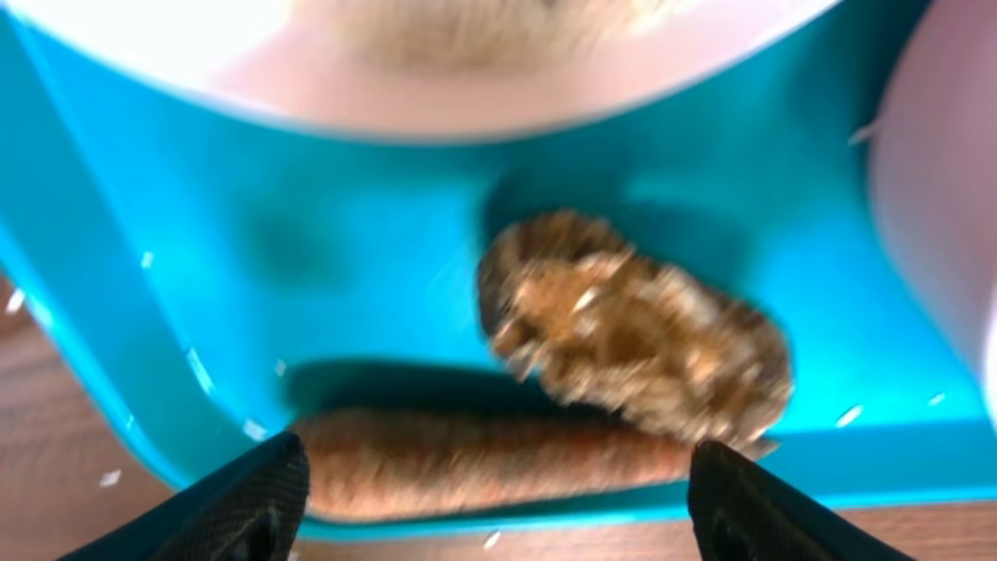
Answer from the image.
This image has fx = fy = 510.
Query: After going 6 cm forward, am I still short of the teal tray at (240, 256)? (yes/no)
Result: No
Query: the move, not forward, that aims the claw at the teal tray in cm? A rough figure will do.
Result: Left: 6 cm, then up: 3 cm
